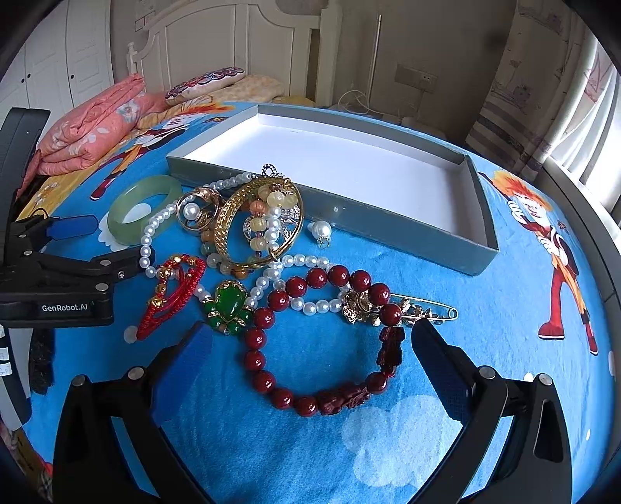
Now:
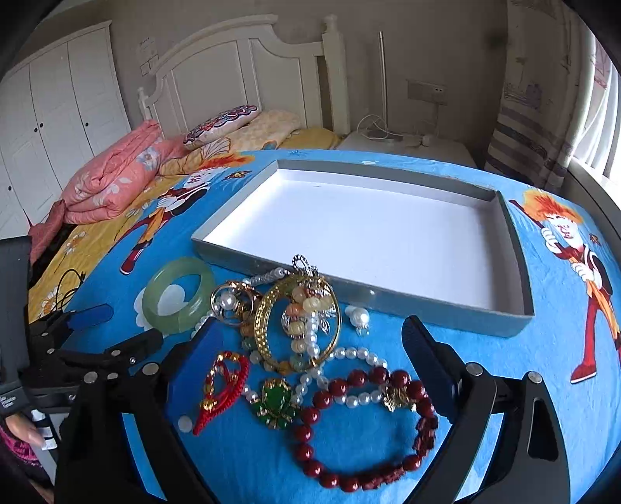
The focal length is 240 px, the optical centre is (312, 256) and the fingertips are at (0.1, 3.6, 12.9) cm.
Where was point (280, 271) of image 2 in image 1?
[248, 176]
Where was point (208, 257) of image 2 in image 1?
[179, 176]
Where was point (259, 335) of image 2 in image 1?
[219, 235]
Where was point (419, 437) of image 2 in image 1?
[384, 349]
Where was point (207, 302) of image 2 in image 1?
[171, 207]
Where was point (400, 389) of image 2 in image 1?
[361, 295]
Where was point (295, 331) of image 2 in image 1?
[256, 227]
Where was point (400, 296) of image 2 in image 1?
[365, 208]
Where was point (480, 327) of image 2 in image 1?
[443, 256]
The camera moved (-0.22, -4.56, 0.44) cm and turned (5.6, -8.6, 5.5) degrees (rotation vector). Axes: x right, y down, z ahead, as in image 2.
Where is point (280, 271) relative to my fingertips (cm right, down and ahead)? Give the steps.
Same point in image 1: (248, 176)
Lens distortion: small
With the camera's turn undone = (248, 176) rotated by (-5.6, 8.6, -5.5) degrees = (281, 208)
Shift in y = 208 - 271 = -63 px
Pixels from centre = 208 - 256 = -48 px
Depth = (focal length × move down - pixels from centre × move ahead) / shift = (240 × (-4.56) - (-48) × 0.44) / (-63) = (-1094.4 - (-21.12)) / (-63) = -1073.28 / (-63) = 17.0 cm
Right of the camera = (x - centre x) × depth / focal length = (280 - 312) × 17.0 / 240 = -2.3 cm
Down from the camera = (y - centre y) × depth / focal length = (271 - 256) × 17.0 / 240 = 1.1 cm
Offset = (right, down, depth) - fingertips = (-2.3, 1.1, 17.0) - (0.1, 3.6, 12.9) = (-2.4, -2.5, 4.1) cm
Between the fingers? no
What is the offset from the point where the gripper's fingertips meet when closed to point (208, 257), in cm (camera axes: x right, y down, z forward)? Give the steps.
Same point in image 1: (179, 176)
Lens distortion: too large to triangulate
Depth by eye ≈ 21.3 cm
Right of the camera ≈ -9.9 cm
Down from the camera ≈ 0.1 cm
Offset = (right, down, depth) - fingertips = (-9.9, 0.1, 21.3) - (0.1, 3.6, 12.9) = (-10.0, -3.5, 8.4) cm
Between the fingers? no
